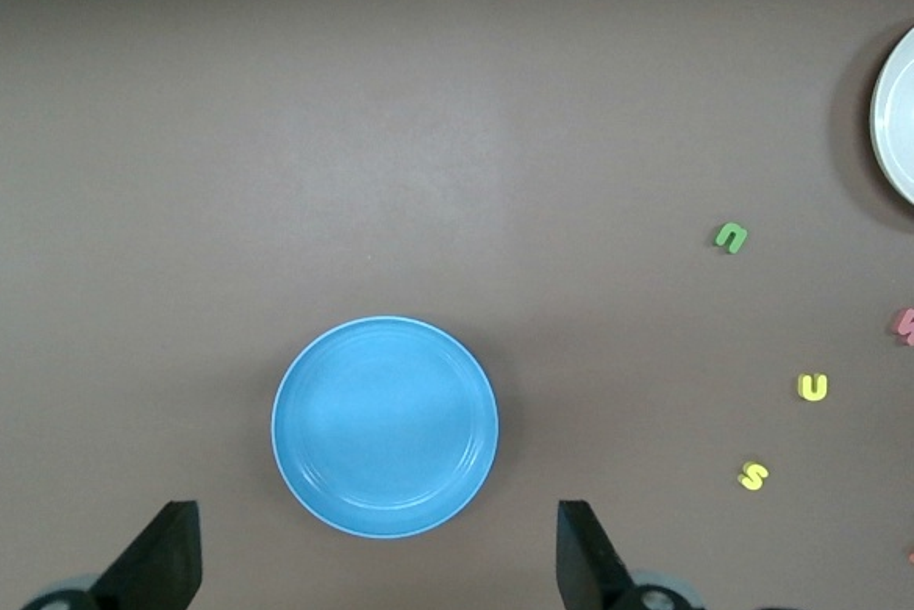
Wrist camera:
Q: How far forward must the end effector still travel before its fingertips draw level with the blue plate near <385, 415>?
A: Approx. 14.7 in.
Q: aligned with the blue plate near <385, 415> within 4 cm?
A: No.
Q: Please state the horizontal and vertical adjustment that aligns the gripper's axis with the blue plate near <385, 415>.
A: Left: 0.8 in / down: 3.5 in.
